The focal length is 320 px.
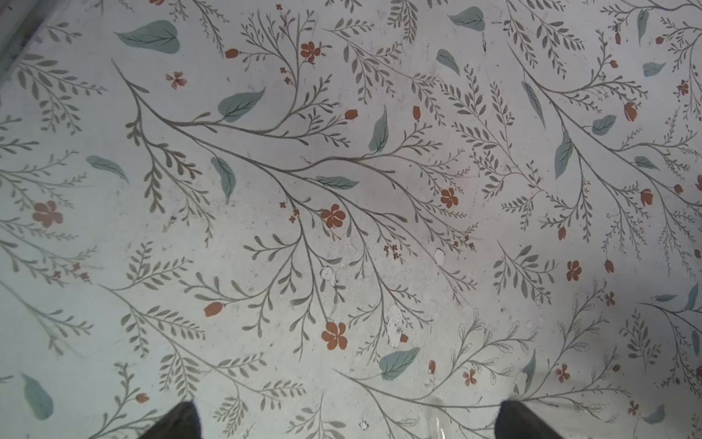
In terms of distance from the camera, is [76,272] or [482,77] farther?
[482,77]

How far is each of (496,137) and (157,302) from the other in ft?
0.863

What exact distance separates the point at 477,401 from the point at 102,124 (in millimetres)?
305

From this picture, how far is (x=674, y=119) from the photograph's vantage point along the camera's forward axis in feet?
1.000

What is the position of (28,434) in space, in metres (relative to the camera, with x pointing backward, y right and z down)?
(-0.167, -0.176, 0.111)

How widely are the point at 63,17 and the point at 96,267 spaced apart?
13.7 cm

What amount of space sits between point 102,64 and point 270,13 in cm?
10.5

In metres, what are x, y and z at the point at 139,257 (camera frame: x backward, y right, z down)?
(-0.188, -0.126, 0.022)

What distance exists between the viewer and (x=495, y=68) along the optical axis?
0.853 ft

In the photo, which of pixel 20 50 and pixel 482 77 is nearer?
pixel 20 50

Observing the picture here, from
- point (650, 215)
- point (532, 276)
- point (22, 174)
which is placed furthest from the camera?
point (650, 215)

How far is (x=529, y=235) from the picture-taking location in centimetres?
25.5

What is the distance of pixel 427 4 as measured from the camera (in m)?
0.249

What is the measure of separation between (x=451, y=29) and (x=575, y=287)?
221 millimetres

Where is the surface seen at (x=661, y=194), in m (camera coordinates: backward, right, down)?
(-0.294, 0.289, -0.021)

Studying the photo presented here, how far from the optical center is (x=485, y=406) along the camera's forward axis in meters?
0.233

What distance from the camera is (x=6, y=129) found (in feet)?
0.585

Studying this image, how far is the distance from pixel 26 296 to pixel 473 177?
11.50 inches

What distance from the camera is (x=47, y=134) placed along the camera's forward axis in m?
0.183

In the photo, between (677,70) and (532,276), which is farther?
(677,70)

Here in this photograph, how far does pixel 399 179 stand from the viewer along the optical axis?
0.761 ft

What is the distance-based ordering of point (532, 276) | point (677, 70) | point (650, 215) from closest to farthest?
point (532, 276) < point (650, 215) < point (677, 70)

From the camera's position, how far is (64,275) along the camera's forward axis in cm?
17.8
